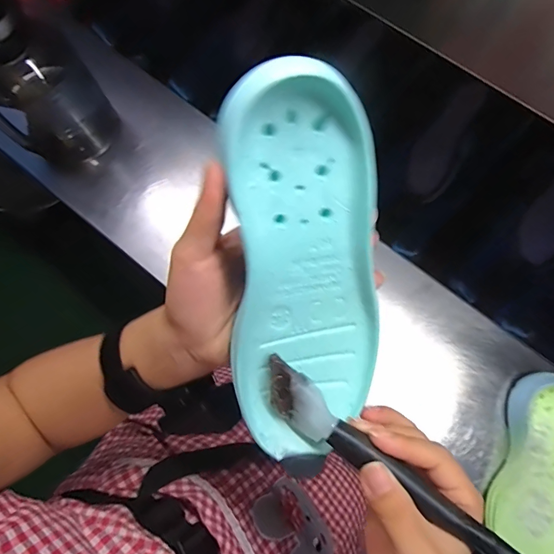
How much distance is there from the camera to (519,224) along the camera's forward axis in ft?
1.941

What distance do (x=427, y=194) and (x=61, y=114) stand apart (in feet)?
1.793

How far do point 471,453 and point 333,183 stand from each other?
0.431 m

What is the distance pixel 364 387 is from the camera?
245mm

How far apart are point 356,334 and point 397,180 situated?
458mm

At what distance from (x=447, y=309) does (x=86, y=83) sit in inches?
23.24

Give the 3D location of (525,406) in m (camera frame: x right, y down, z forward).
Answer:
(0.290, 0.151, 0.455)

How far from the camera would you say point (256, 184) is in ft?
0.664

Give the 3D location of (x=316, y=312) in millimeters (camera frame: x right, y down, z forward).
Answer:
(24, 21, 236)

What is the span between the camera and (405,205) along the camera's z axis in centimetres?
62.3

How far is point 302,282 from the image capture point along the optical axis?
0.226 m

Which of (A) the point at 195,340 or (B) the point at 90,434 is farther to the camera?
(B) the point at 90,434

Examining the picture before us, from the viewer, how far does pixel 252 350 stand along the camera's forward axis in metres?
0.235

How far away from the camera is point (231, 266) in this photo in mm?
236

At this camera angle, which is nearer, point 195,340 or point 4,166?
point 195,340

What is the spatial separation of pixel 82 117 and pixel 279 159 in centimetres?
54.2

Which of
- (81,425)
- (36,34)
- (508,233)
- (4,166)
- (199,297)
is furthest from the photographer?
(4,166)

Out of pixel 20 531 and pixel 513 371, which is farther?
pixel 513 371

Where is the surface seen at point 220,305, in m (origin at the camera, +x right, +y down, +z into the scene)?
(-0.031, 0.016, 0.231)

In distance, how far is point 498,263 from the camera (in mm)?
591

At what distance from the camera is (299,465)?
239 mm

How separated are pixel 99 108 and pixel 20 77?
0.109 meters

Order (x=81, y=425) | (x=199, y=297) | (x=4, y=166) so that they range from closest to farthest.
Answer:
(x=199, y=297) < (x=81, y=425) < (x=4, y=166)
